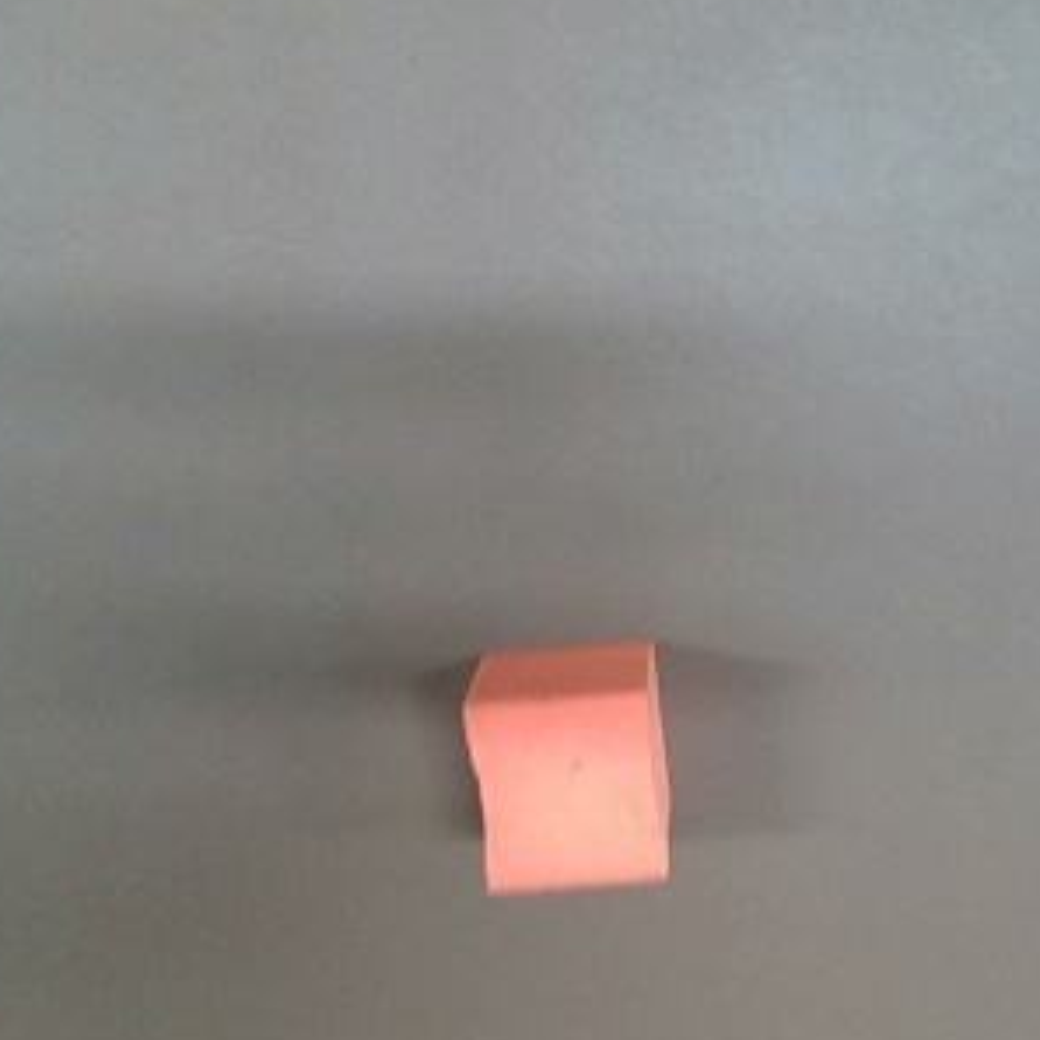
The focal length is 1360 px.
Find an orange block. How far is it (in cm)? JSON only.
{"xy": [562, 723], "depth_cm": 42.2}
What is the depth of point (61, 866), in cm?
50.2
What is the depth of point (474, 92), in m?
0.428
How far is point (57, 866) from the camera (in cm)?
50.2
